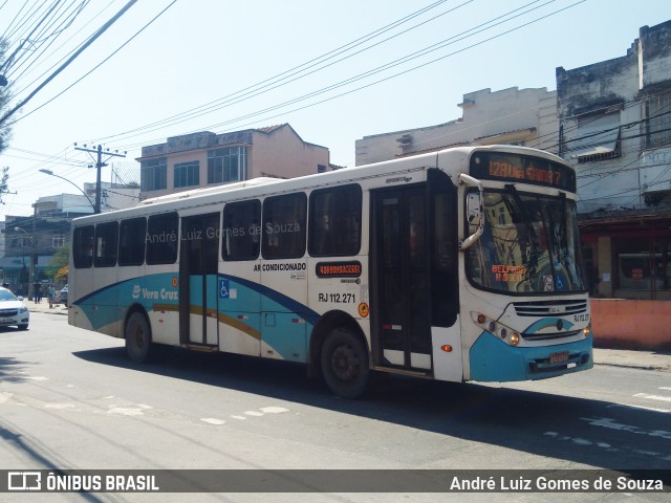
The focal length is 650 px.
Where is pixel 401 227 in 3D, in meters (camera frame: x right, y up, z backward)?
(0.90, 0.32, -8.91)

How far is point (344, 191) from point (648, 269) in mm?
15417

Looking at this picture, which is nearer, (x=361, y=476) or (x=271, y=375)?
(x=361, y=476)

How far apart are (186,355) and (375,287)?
27.2 ft

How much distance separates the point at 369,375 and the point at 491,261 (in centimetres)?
259

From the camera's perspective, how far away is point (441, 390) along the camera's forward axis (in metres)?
10.4

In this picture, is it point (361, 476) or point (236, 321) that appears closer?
point (361, 476)

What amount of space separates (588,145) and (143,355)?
1680cm

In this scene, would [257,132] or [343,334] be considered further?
[257,132]

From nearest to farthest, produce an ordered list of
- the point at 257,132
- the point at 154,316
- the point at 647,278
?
the point at 154,316, the point at 647,278, the point at 257,132

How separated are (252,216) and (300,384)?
3051 mm

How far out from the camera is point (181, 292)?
12.9 meters

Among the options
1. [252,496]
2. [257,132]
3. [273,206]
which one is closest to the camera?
[252,496]

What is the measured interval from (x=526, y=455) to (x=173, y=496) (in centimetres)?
361

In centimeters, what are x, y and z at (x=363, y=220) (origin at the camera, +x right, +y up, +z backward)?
(40, 44, -930)

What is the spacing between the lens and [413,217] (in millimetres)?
8766

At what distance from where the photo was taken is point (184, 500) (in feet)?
18.2

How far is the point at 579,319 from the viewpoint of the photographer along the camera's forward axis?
8656 millimetres

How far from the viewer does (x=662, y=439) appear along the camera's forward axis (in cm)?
742

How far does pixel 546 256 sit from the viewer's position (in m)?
8.45

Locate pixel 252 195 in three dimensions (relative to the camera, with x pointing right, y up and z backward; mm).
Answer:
(-1466, 986, -11422)

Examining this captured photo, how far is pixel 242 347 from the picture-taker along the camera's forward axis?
37.7 feet

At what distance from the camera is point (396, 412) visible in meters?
8.94
